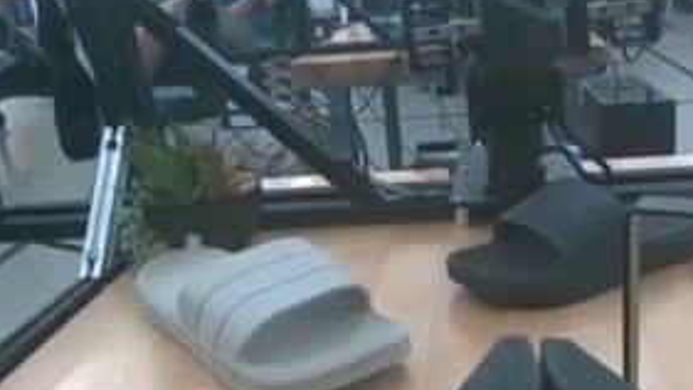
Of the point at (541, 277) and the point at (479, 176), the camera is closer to the point at (541, 277).
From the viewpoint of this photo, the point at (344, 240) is 748 millimetres away.
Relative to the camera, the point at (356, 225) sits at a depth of 781 millimetres.
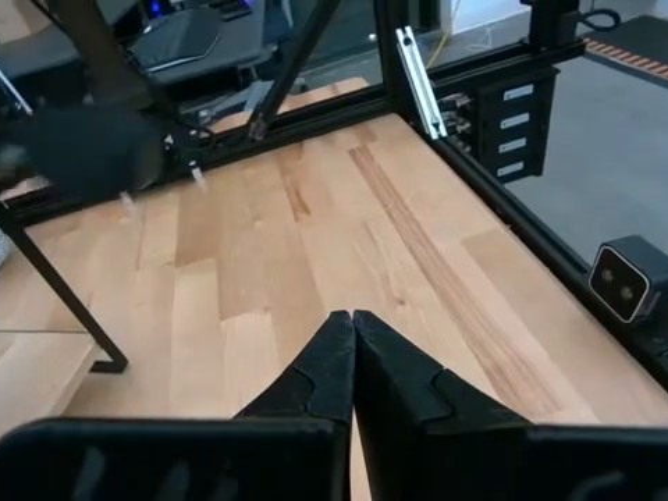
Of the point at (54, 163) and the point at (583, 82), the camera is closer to the point at (54, 163).
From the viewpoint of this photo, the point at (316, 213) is 511 millimetres away.
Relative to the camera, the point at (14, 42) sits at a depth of 968 millimetres.
